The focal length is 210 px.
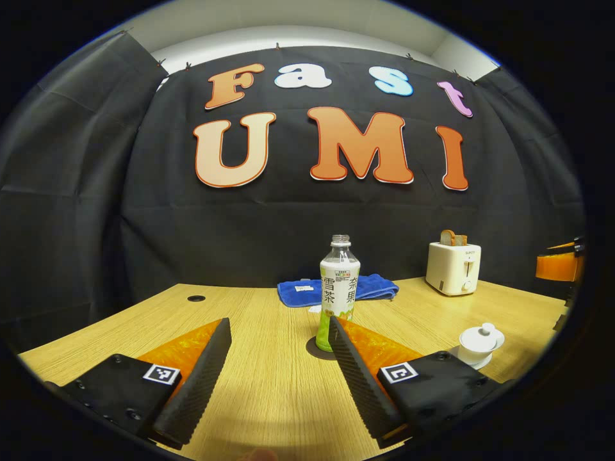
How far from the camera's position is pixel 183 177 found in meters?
0.58

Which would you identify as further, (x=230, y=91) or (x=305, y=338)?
(x=230, y=91)

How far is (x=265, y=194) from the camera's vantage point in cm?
59.5

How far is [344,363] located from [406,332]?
1.002 feet

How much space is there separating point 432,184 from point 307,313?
0.63 meters

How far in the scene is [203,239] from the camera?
0.60m

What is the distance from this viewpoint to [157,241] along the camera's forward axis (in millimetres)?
590

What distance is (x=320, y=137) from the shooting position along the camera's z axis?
58.2 centimetres

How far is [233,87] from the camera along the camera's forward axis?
58.6 centimetres

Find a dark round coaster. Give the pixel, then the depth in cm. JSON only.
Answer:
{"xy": [317, 351], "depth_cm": 28.8}

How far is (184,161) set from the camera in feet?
1.91

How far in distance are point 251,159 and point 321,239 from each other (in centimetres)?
35.9

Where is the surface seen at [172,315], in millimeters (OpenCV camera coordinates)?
(-318, 235, 374)

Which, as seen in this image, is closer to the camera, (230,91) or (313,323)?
(313,323)

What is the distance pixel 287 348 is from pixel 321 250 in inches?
14.71

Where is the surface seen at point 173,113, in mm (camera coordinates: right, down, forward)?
(-527, -568, 582)

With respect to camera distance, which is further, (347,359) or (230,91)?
(230,91)

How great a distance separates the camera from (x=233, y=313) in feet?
1.45

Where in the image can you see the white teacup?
(480, 342)

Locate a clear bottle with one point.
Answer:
(339, 291)
